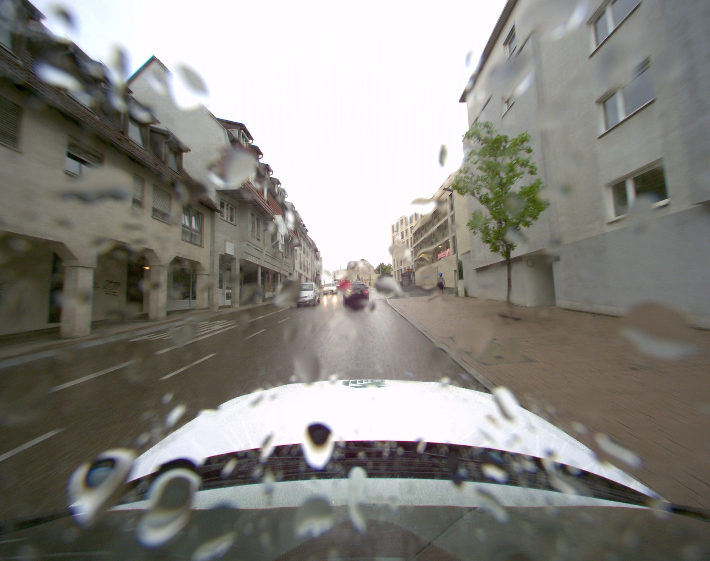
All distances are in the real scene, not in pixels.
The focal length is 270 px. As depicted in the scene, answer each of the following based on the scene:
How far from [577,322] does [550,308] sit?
9.49 ft

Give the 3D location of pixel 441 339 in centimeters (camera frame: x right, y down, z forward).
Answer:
(202, 148, 662)

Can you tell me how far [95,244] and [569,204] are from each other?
54.7 feet

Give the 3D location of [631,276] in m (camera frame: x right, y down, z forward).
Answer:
(7.70, -0.07, 7.55)

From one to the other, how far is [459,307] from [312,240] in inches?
1659

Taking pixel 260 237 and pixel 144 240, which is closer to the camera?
pixel 144 240

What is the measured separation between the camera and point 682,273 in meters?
6.36

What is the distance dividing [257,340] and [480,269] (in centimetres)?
1452

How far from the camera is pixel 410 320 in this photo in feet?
32.0

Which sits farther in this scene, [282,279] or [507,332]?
[282,279]

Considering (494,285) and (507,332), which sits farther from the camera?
(494,285)

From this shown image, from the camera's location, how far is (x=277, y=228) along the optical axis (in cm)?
2379

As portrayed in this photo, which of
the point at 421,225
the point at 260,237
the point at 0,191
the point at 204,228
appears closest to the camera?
the point at 0,191

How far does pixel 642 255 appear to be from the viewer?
7221 mm

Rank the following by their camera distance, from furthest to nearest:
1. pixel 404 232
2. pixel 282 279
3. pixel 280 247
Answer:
1. pixel 404 232
2. pixel 282 279
3. pixel 280 247

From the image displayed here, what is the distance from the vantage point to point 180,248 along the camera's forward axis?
13.5m

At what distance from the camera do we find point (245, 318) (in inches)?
488

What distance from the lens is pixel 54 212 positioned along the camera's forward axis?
25.7ft

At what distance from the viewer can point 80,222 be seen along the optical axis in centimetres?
853

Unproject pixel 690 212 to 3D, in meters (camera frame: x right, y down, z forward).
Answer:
(7.65, -1.53, 6.15)

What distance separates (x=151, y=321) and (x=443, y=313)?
12.6m

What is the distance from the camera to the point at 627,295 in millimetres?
7662

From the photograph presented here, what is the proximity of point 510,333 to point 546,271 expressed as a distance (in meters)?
7.84
